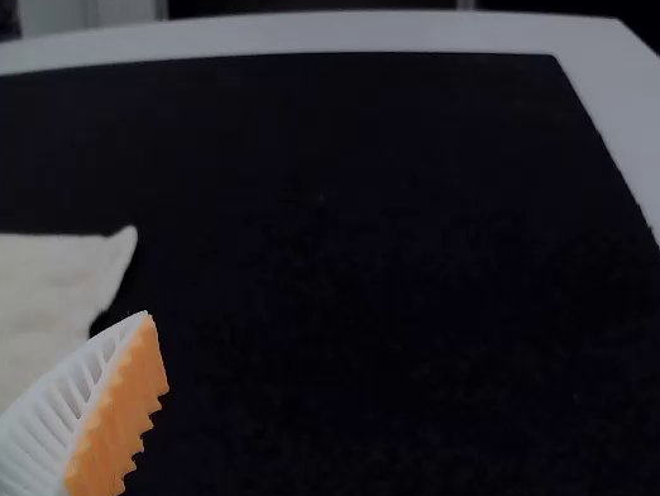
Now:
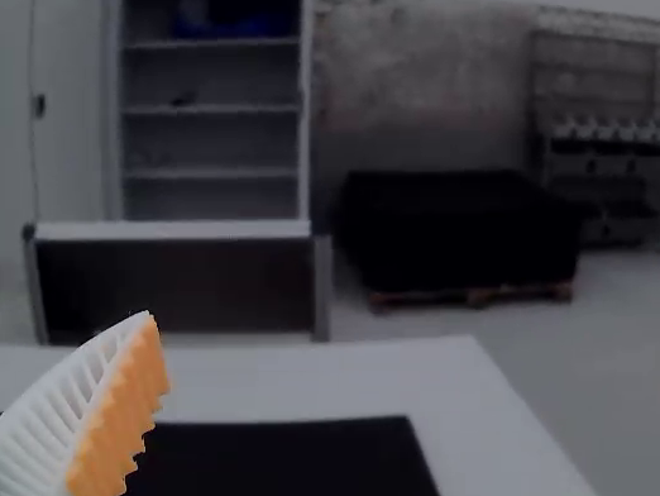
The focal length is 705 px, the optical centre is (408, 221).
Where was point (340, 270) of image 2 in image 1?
hidden
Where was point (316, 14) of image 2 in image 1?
out of view
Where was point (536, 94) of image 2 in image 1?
out of view
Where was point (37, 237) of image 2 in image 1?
out of view
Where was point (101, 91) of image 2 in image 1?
out of view
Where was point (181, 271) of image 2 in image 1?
out of view
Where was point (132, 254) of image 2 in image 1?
out of view
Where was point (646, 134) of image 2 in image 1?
out of view
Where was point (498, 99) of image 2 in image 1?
out of view
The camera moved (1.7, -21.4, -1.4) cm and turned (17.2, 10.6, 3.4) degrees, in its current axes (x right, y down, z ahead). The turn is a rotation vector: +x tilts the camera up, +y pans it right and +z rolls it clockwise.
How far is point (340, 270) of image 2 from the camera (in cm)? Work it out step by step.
Same point in image 1: hidden, so can't triangulate
Estimated depth ≈ 374.5 cm
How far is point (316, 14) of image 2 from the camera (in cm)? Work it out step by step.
Same point in image 1: out of view, so can't triangulate
Estimated depth ≈ 384.2 cm
